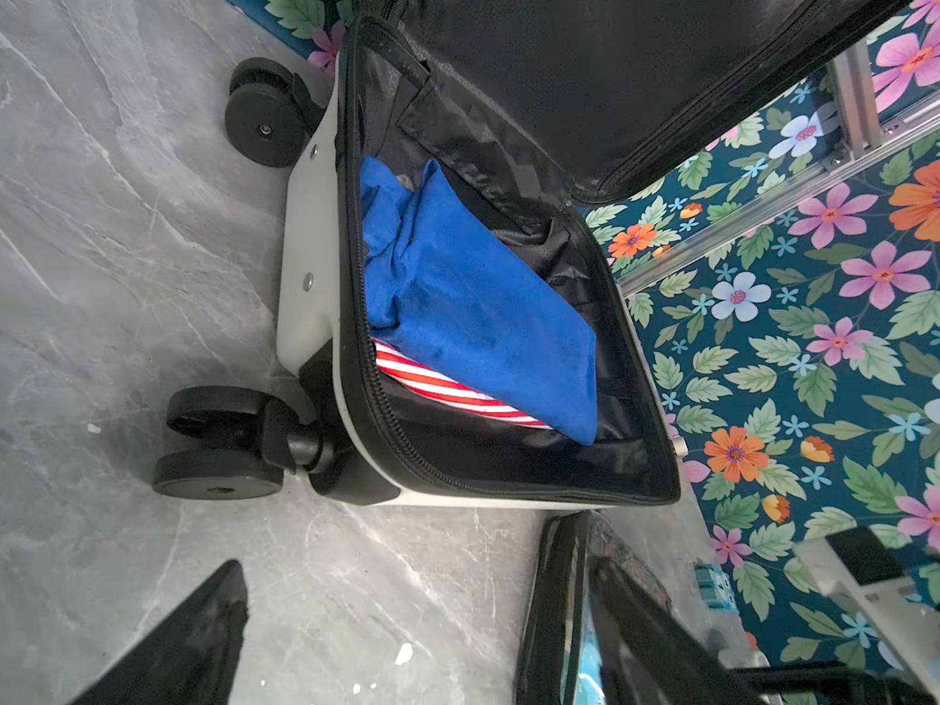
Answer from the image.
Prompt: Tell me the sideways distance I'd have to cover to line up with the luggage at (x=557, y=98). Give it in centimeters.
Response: Maybe 13.9 cm right.

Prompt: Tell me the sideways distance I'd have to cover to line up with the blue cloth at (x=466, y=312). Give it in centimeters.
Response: Maybe 3.5 cm right.

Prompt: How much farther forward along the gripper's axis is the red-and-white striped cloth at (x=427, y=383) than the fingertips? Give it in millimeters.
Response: Estimated 173 mm.

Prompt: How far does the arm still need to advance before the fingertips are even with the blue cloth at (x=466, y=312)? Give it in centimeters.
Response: About 21.9 cm along the axis.

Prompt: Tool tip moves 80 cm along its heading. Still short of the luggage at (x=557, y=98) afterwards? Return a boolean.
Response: False

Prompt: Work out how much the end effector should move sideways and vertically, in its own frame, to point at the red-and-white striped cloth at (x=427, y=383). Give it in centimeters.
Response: It's 0.5 cm right and 4.9 cm down in the gripper's frame.

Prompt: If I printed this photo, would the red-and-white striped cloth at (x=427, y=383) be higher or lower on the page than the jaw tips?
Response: The red-and-white striped cloth at (x=427, y=383) is higher in the photo.

